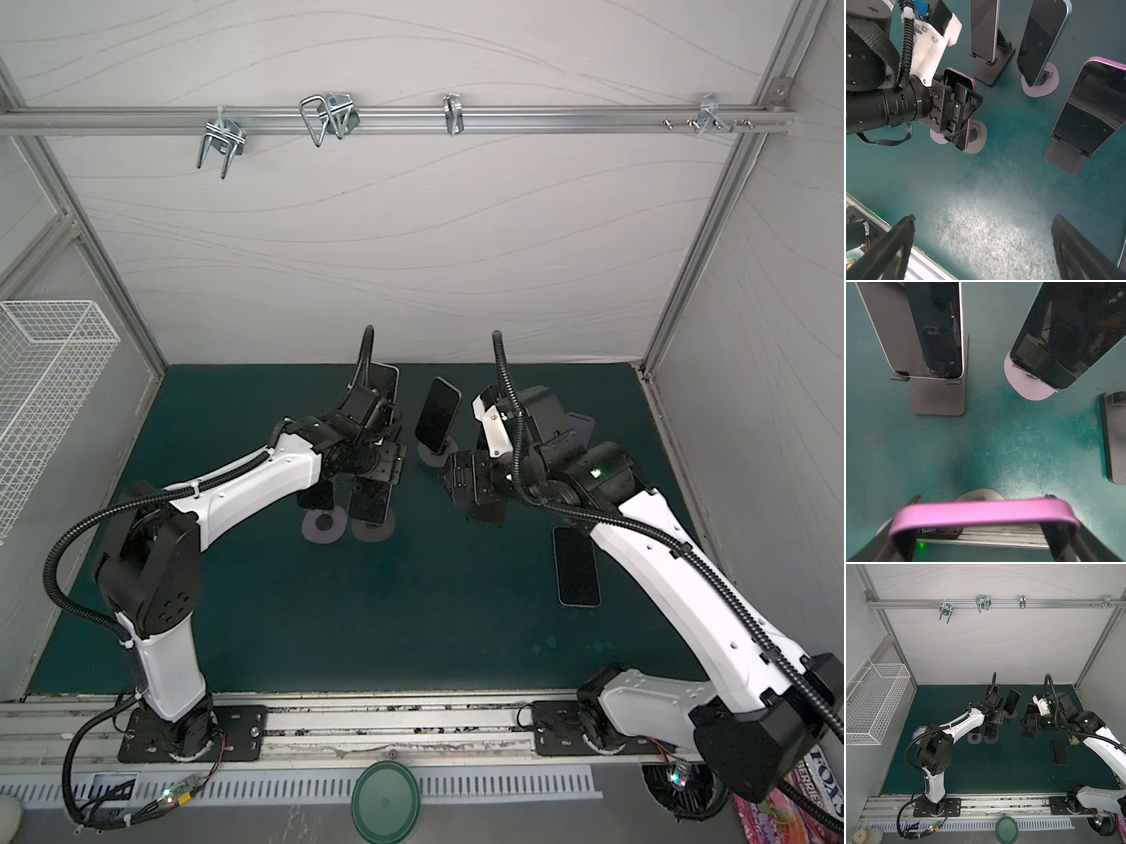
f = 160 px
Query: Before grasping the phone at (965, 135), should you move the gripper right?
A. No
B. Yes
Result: A.
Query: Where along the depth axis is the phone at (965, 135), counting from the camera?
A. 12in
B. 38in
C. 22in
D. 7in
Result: A.
